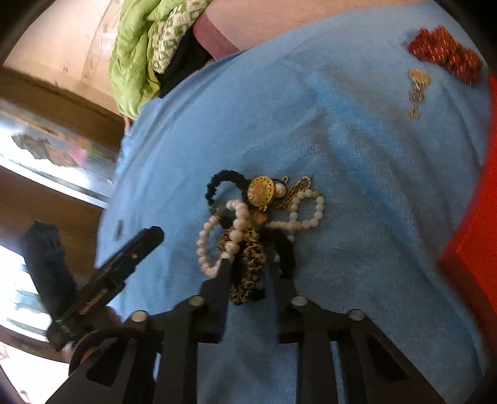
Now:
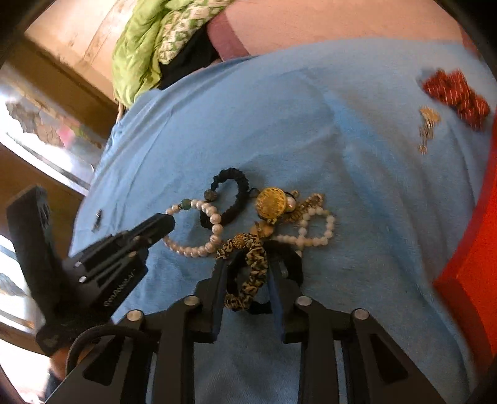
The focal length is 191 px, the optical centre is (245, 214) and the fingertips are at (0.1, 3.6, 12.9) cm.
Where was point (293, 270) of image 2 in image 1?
[285, 257]
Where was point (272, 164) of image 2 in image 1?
[263, 154]
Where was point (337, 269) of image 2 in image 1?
[329, 250]
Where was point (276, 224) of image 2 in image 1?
[268, 211]
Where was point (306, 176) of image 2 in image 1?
[295, 161]
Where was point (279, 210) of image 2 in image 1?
[268, 197]
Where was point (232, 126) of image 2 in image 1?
[227, 124]
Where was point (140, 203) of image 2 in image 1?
[154, 208]
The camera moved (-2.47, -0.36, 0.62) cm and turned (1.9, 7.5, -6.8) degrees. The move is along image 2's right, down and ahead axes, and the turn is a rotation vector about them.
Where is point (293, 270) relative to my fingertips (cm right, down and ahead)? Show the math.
Same point in image 1: (285, 257)
Lens distortion: small
Corrected for the turn = (285, 257) rotated by (-1.9, -7.5, 6.8) degrees = (254, 266)
Disparity in x = 254 - 293 = -39 px
Pixels from centre = 254 - 245 = 9 px
Depth = (focal length · move right - pixels from centre · move ahead) / disparity = (191 · (-2.47) - 9 · 0.62) / (-39) = (-471.77 - 5.58) / (-39) = -477.35 / (-39) = 12.2 cm
Right of the camera ≈ 3.3 cm
Down from the camera ≈ 3.8 cm
Offset = (right, down, depth) - fingertips = (3.3, 3.8, 12.2) - (0.1, 3.6, 12.9) = (3.2, 0.2, -0.7) cm
If I closed now, would that point be between the fingertips? maybe
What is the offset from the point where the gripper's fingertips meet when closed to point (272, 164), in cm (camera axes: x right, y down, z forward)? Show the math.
Same point in image 1: (263, 154)
Lens distortion: small
Corrected for the turn = (263, 154) rotated by (-1.9, -7.5, 6.8) degrees = (244, 162)
Disparity in x = 244 - 272 = -28 px
Pixels from centre = 244 - 245 = -1 px
Depth = (focal length · move right - pixels from centre · move ahead) / disparity = (191 · (-2.47) - (-1) · 0.62) / (-28) = (-471.77 - (-0.62)) / (-28) = -471.15 / (-28) = 16.8 cm
Right of the camera ≈ 2.5 cm
Down from the camera ≈ -4.5 cm
Offset = (right, down, depth) - fingertips = (2.5, -4.5, 16.8) - (0.1, 3.6, 12.9) = (2.4, -8.1, 3.9) cm
If I closed now, would that point be between the fingertips? no
